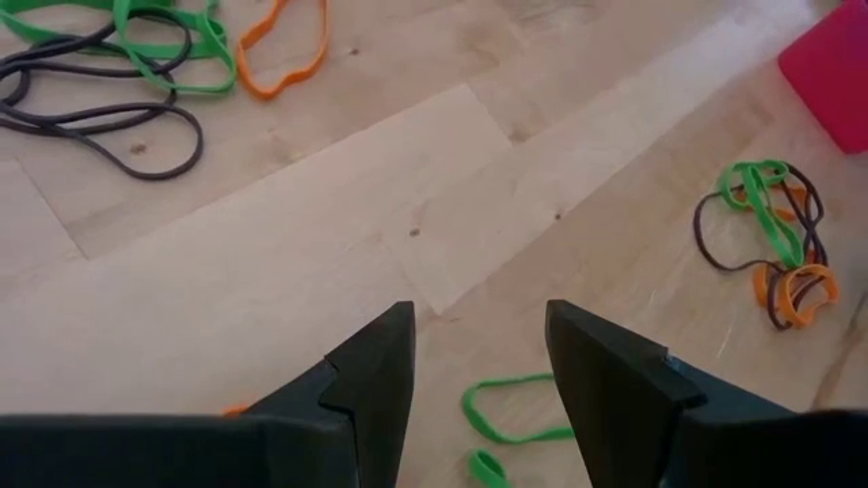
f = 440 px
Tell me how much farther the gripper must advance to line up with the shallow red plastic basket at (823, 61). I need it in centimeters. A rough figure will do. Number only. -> 30
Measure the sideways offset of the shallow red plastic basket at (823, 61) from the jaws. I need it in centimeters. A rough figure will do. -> 31 right
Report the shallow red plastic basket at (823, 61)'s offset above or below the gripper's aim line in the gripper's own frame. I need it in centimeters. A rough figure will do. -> 8 up
